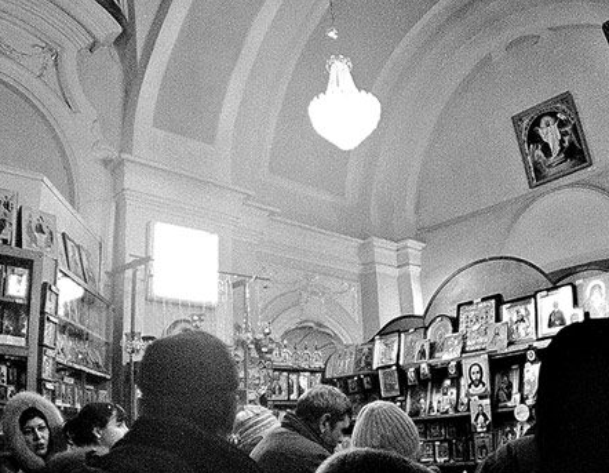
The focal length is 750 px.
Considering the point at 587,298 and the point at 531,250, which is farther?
the point at 531,250

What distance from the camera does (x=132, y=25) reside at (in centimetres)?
808

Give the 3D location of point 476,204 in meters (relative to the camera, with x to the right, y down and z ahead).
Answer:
(2.32, -0.43, 10.01)

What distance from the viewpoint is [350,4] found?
9.22m

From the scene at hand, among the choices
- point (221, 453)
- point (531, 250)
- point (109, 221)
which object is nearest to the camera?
point (221, 453)

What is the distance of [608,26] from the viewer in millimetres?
3375

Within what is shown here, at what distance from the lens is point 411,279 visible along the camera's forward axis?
34.3 feet

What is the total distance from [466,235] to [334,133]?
3.64 meters

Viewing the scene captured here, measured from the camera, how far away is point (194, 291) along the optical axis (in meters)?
7.91

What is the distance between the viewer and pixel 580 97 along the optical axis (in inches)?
351

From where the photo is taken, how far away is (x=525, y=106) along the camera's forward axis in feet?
31.2

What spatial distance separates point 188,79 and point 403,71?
10.4ft

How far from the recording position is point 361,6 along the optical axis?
9.28 metres

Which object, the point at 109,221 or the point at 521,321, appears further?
the point at 109,221

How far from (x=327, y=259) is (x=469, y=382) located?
366cm

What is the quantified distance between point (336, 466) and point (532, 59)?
8491 mm

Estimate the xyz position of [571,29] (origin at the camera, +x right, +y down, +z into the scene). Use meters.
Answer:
(3.21, -2.48, 8.95)

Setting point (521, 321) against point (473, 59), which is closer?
point (521, 321)

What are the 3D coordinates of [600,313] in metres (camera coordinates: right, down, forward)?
(2.45, 0.64, 6.05)

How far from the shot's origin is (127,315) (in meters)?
7.46

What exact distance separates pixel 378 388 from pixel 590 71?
4.53 m

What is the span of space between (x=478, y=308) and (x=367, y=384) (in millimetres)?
1576

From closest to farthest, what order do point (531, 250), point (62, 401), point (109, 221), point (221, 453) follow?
1. point (221, 453)
2. point (62, 401)
3. point (109, 221)
4. point (531, 250)
